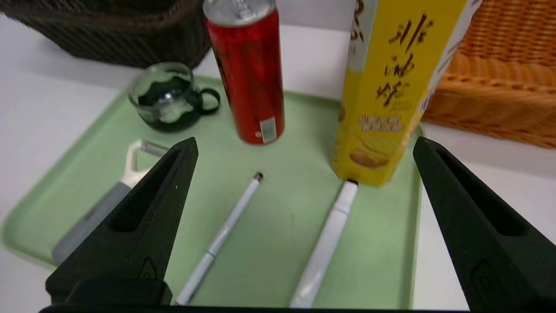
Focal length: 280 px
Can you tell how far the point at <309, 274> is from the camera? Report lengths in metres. Around 0.234 m.
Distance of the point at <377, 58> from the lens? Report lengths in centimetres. Around 16.4 cm.
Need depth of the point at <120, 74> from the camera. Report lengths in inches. Around 16.6 in.
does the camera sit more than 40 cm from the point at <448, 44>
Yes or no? No.
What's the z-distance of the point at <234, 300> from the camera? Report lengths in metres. Around 0.234 m.
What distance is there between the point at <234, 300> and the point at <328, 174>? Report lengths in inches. Around 6.0 in.
